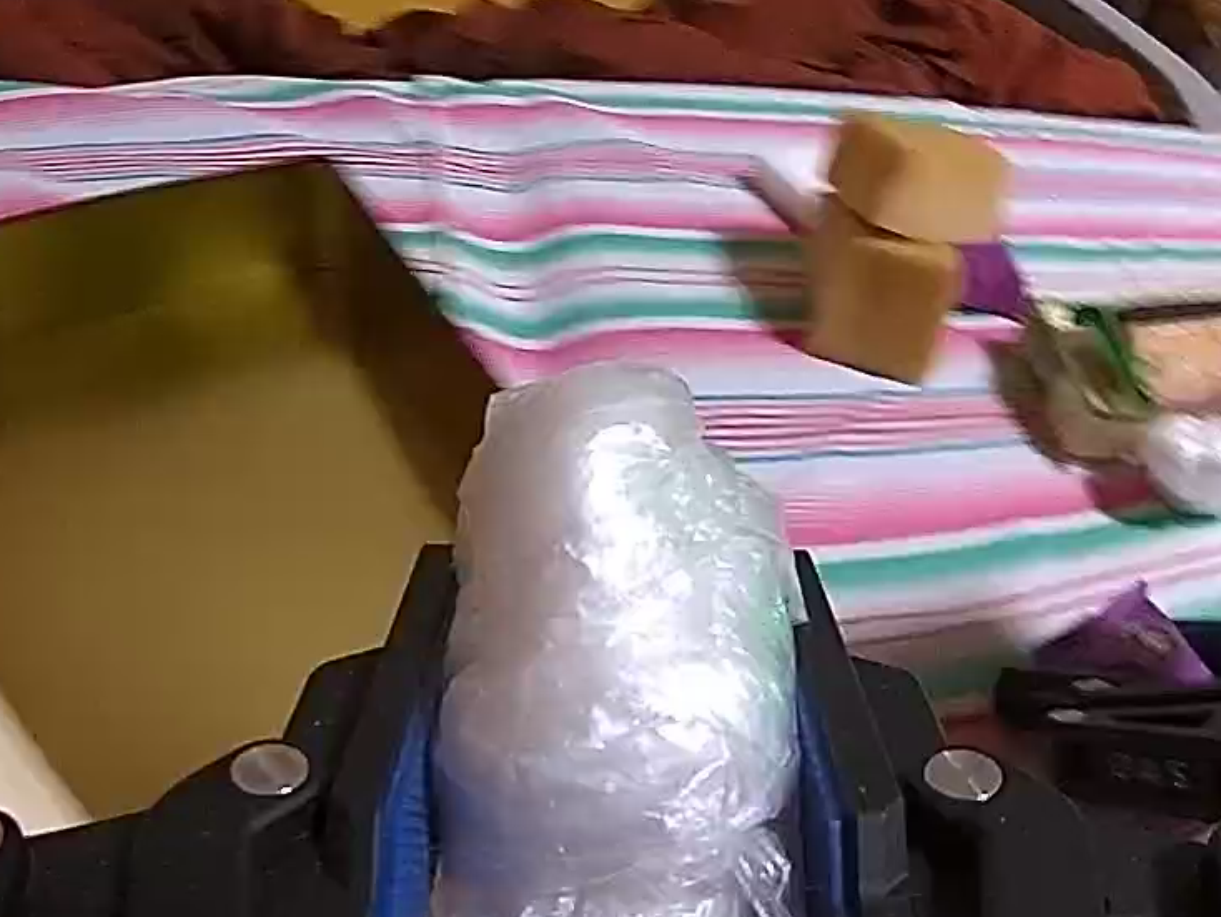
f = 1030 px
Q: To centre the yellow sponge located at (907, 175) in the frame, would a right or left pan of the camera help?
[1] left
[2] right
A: 2
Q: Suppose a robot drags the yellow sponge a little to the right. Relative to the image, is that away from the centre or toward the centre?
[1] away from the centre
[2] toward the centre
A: 1
